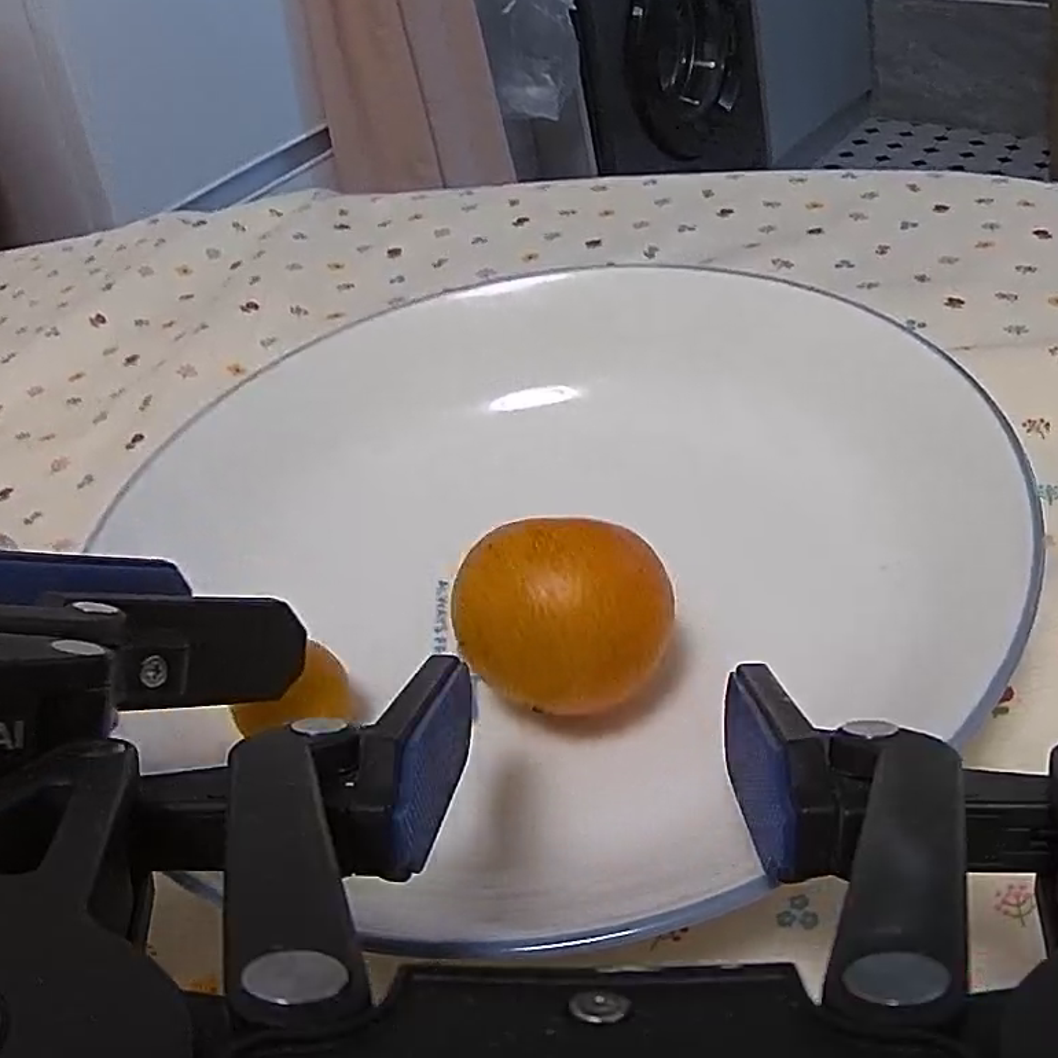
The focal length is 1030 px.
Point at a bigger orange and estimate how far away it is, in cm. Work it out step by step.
Pixel: (566, 617)
Opposite edges: (451, 618), (676, 618)
Size in the image = 676 - 451 = 225 px
Real size ≈ 3.9 cm
Distance = focal length × real size / size in the image = 1030 × 3.9 / 225 = 17.9 cm
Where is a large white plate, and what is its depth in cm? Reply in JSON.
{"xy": [818, 411], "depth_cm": 24.5}
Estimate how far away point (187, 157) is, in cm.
104.8
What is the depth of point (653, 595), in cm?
17.2
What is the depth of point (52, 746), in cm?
10.6
